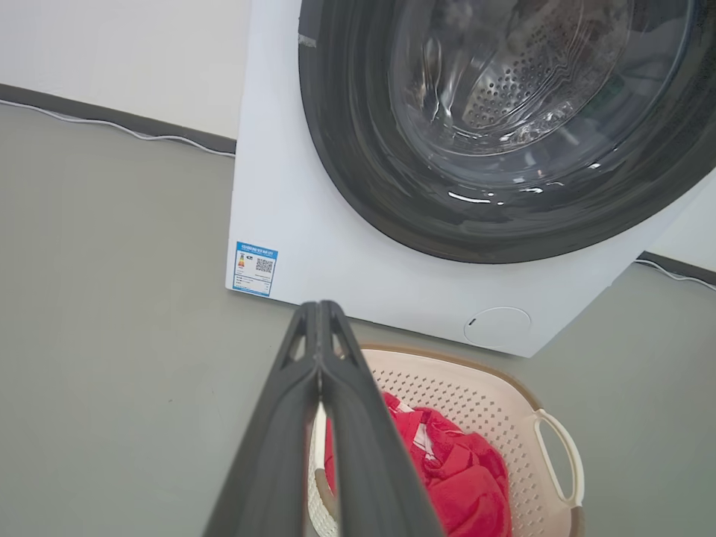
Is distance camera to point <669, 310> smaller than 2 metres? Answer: Yes.
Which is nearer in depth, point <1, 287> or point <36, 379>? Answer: Point <36, 379>.
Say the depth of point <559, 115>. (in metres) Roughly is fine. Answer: 0.47 metres.
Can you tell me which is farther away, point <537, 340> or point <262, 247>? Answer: Point <537, 340>.
